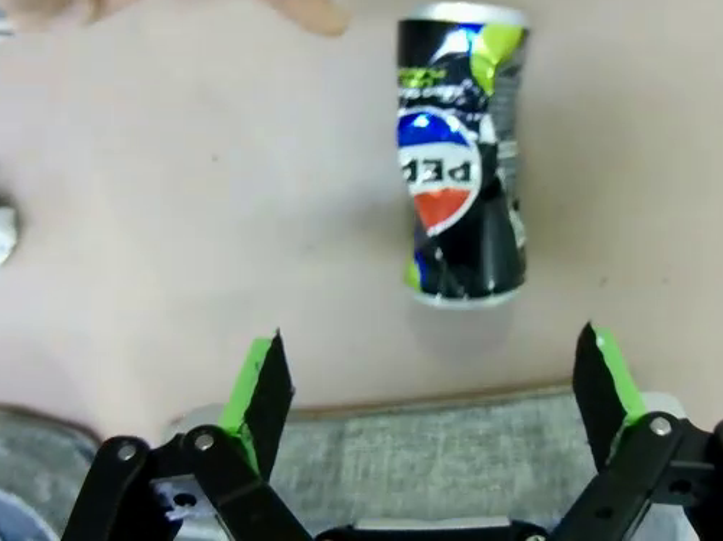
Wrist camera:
Operator: Give me the longest visible dimension of the can. Answer in centimetres.
Robot: ~10.9 cm
Operator: What is the distance between the camera and the can in centimetres?
Robot: ~17.3 cm
